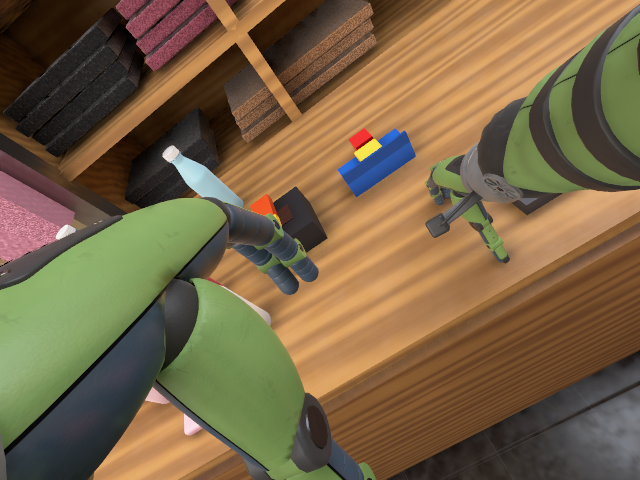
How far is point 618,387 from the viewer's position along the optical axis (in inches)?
36.88

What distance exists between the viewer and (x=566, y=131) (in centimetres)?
15.5

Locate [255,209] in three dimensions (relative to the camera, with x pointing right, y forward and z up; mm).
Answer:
(-132, 663, 62)

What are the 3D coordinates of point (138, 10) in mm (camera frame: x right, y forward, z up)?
(-449, 800, 567)

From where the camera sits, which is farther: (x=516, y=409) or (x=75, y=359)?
(x=516, y=409)

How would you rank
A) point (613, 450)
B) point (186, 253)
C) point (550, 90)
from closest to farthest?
1. point (186, 253)
2. point (550, 90)
3. point (613, 450)

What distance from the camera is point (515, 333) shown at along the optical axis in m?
0.510

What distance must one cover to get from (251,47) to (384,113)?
0.371 meters

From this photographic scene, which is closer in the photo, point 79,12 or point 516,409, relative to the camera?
point 516,409

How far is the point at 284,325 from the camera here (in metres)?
0.576

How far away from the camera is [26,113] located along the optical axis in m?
0.866

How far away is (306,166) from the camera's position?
0.802 meters

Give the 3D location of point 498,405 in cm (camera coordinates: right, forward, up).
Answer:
(46.9, 85.1, -43.5)

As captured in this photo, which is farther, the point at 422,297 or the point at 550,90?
the point at 422,297

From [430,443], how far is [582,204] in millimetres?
784

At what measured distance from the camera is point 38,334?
0.049m

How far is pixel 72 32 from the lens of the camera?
1111 mm

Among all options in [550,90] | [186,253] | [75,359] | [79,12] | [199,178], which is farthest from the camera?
[79,12]

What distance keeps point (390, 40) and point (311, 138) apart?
1.489 feet

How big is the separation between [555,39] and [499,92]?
0.146 metres

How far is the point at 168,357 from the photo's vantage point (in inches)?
2.87

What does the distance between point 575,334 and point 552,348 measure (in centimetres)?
4.9

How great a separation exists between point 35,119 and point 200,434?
3.010 feet
